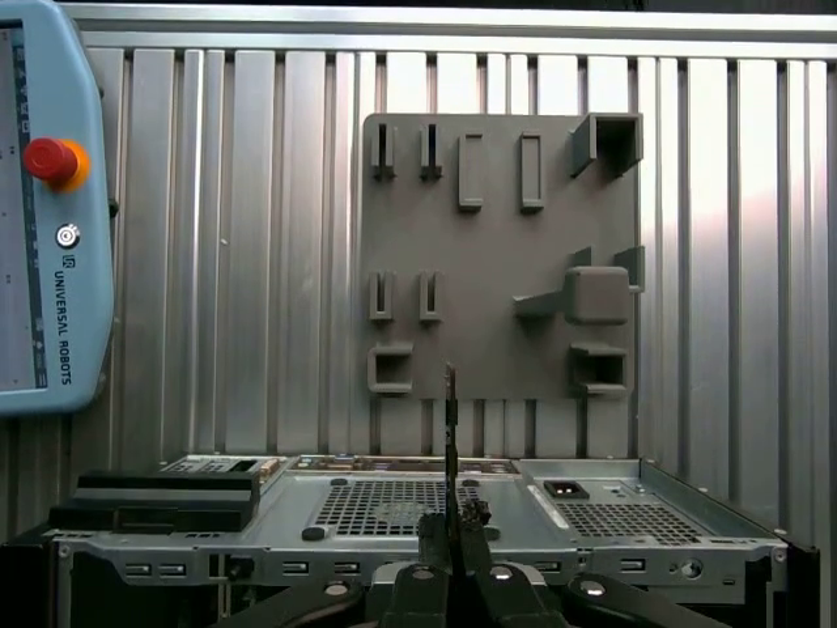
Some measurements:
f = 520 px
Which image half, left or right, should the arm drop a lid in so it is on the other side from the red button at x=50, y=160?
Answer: Right.
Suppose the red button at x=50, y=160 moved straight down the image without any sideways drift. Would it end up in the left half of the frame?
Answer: Yes.
